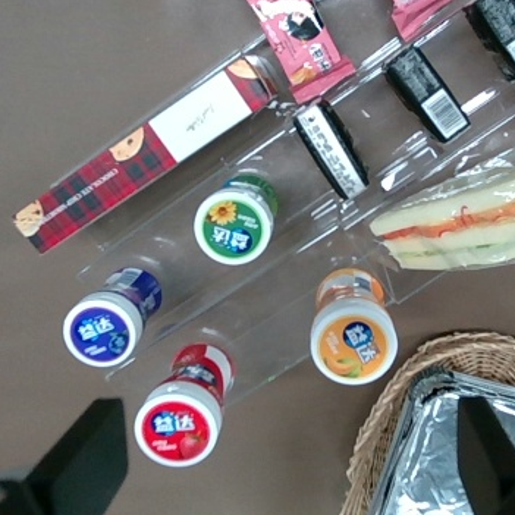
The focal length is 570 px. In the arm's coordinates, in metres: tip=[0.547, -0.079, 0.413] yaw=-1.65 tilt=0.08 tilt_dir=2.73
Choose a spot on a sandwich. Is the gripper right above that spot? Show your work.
Sandwich: at (509, 210)
Going straight down, the gripper lands at: (335, 175)
Gap right in the image ≈ 0.108 m
Gap up in the image ≈ 0.013 m, ignoring height (the point only appears below the landing spot because of the viewpoint)
Image right, in the arm's axes = (cos(yaw), sin(yaw)) = (cos(-1.65), sin(-1.65)) = (-0.079, -0.997)
Image up, in the arm's axes = (-sin(yaw), cos(yaw)) = (0.997, -0.079)
Move = gap right · image right + gap up · image up = 0.108 · (-0.079, -0.997) + 0.013 · (0.997, -0.079) = (0.004, -0.109) m
New position = tip + move = (0.547, -0.079) + (0.004, -0.109) = (0.551, -0.188) m
Length of the move = √(0.004² + (-0.109)²) = 0.109 m
Lined up (within 0.02 m)? 0.109 ≥ 0.02, so no
